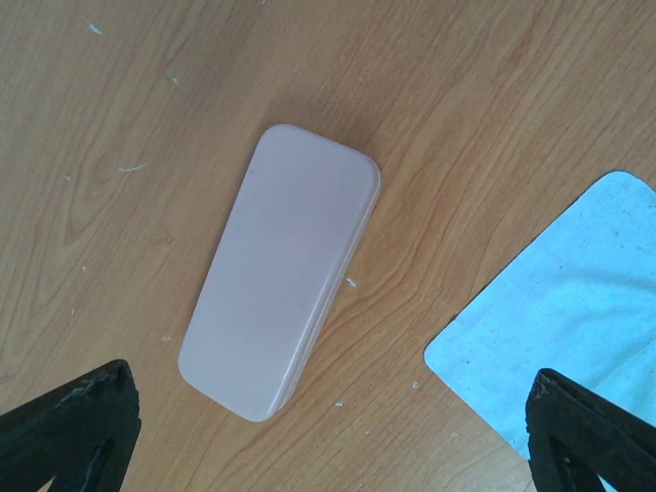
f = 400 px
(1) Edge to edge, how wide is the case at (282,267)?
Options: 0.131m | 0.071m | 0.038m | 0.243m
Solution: 0.071m
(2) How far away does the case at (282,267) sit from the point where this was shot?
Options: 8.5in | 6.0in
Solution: 8.5in
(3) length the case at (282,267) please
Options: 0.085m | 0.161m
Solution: 0.161m
